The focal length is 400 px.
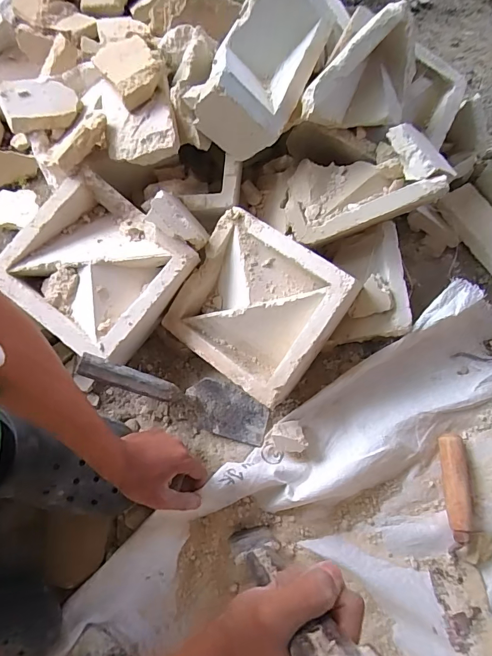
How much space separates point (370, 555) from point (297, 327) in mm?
320

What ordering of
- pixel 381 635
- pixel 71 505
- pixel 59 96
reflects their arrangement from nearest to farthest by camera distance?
1. pixel 71 505
2. pixel 381 635
3. pixel 59 96

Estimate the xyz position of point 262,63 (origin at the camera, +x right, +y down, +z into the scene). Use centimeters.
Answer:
(2.2, -35.2, 53.0)

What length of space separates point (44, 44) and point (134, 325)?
0.53 meters

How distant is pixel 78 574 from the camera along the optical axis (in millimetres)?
516

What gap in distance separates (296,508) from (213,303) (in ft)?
1.00

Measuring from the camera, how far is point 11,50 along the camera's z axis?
672 mm

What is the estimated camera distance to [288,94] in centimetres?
49.1

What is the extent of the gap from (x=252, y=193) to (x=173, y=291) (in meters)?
0.22

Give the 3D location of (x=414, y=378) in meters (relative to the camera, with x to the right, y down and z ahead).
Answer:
(0.251, 0.075, 0.593)

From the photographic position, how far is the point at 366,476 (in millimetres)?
540

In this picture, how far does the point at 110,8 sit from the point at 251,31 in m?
0.34

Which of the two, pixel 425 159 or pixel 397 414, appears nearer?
pixel 425 159

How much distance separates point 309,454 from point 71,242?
0.44 metres

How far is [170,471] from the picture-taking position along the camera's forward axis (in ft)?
1.51

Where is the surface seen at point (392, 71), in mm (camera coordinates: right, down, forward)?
(196, -344, 534)

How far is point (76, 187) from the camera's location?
0.53 m

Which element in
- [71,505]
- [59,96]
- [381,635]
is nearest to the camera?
[71,505]

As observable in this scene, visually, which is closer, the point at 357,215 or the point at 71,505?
the point at 71,505

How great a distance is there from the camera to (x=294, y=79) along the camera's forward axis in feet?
1.61

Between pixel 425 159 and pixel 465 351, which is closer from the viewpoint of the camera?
pixel 425 159

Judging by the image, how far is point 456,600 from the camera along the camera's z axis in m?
0.50

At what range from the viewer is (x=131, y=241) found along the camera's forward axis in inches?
21.16
